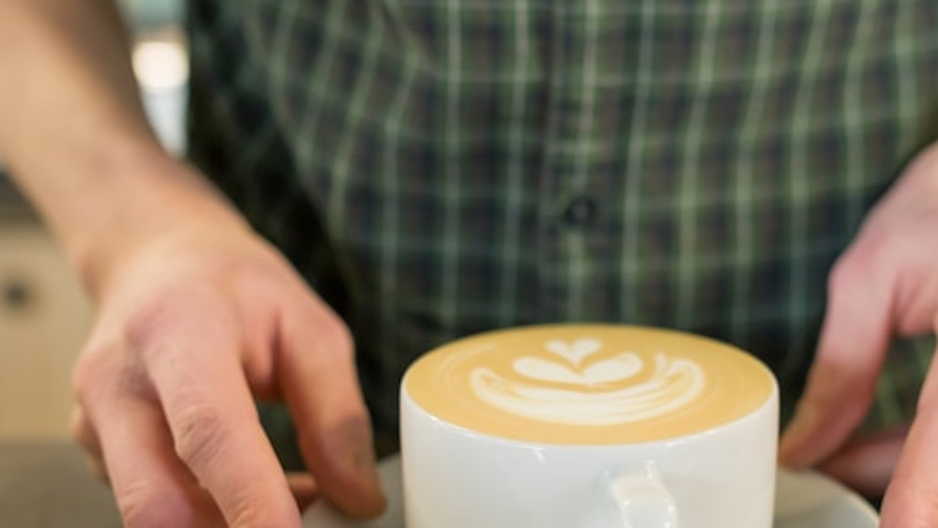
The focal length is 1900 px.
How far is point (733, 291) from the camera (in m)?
0.668
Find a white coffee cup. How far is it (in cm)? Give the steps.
Position in the image: (587, 481)
Endpoints: (405, 477), (773, 485)
Size in pixels = √((773 - 405)² + (485 - 477)²) = 368 px
Physical size ≈ 9.1 cm
Distance from the camera = focal length · physical size / size in pixels = 1900 · 9.1 / 368 = 47.0 cm
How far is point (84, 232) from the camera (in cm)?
59.8
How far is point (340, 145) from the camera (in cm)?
64.9
